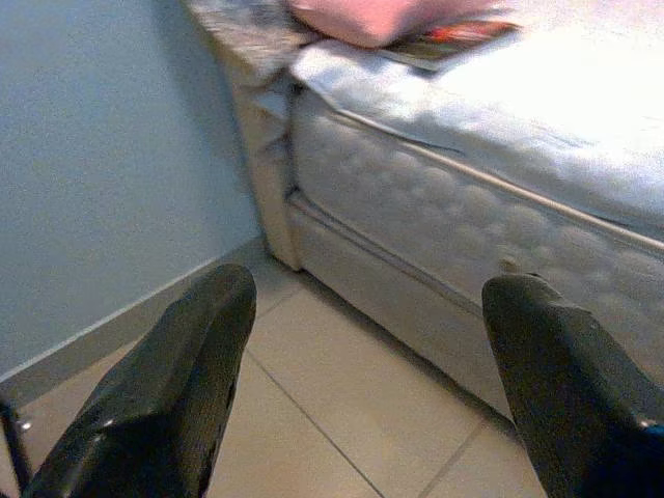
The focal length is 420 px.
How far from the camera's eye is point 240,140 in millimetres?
997

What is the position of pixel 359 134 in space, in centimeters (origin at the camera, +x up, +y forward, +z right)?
(19.4, 70.6, 4.1)

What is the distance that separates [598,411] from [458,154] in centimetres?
56.5

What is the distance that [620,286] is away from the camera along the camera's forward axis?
18.62 inches

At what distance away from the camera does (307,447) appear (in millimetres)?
799

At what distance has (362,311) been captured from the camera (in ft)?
3.310

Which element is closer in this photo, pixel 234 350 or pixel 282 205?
pixel 234 350

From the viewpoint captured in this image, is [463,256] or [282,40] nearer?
[463,256]

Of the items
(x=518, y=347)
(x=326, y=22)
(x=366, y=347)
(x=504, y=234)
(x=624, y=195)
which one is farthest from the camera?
(x=366, y=347)

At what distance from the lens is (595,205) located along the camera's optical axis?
465 mm

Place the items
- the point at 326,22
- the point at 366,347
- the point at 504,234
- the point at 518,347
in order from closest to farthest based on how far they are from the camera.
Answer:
the point at 518,347
the point at 504,234
the point at 326,22
the point at 366,347

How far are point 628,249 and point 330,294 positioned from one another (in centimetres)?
70.9

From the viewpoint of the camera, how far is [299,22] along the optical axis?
800 millimetres

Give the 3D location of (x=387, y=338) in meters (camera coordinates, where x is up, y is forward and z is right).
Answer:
(-0.198, 0.946, 0.117)

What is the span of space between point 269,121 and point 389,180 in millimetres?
294

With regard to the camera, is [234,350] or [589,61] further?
[589,61]

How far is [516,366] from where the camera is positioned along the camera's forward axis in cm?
8.7

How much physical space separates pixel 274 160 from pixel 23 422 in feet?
2.498

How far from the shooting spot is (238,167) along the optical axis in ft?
3.390

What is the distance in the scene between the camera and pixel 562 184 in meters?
0.486

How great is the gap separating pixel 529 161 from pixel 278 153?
532 millimetres

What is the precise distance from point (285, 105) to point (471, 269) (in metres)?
0.463

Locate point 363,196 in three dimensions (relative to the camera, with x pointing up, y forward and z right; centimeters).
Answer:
(9.7, 76.8, 5.2)
